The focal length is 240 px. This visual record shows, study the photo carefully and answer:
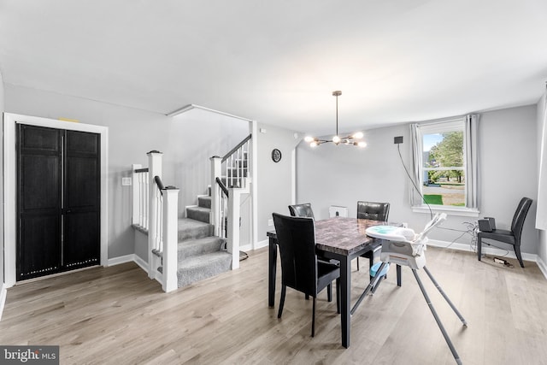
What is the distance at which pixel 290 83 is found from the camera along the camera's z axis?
9.07ft

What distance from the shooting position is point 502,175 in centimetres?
384

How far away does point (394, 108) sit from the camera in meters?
3.71

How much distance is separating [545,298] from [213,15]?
13.7 ft

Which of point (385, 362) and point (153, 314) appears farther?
point (153, 314)

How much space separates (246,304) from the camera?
2.46m

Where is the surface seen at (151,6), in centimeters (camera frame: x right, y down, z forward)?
(-81, -117, 156)

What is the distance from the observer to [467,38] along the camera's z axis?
6.21ft

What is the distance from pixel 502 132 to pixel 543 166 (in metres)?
1.46

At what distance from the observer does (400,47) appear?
6.63ft

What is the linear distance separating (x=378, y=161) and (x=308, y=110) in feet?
7.20

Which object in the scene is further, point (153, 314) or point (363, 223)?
point (363, 223)

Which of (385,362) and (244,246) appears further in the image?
(244,246)

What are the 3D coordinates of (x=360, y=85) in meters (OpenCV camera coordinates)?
(1.03, -1.16, 2.81)

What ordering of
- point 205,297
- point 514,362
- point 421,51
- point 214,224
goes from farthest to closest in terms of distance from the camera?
point 214,224, point 205,297, point 421,51, point 514,362

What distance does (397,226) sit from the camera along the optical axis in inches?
107

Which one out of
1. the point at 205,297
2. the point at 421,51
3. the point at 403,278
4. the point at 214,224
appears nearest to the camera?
the point at 421,51

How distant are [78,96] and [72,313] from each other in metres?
2.73

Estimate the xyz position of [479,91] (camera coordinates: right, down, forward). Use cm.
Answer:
(265, -118, 303)

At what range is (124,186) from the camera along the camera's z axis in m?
3.68

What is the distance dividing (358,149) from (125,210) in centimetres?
469

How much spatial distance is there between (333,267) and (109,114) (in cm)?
374

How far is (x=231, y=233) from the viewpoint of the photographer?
344cm
